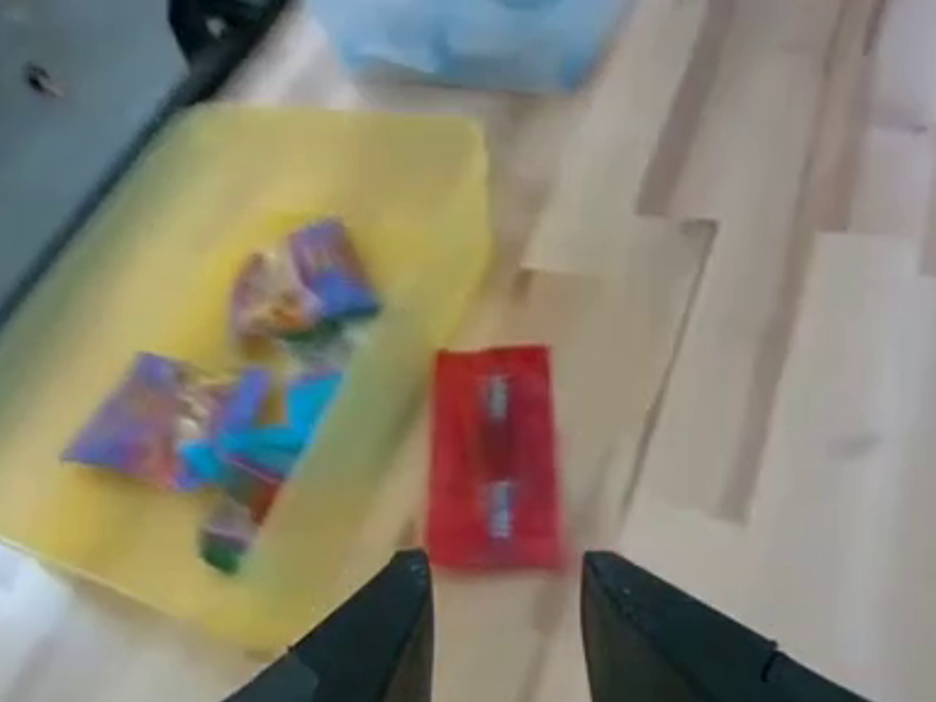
Distance from the claw tips to the red packet located at (491, 527) is estimated at two hundred eight millimetres.
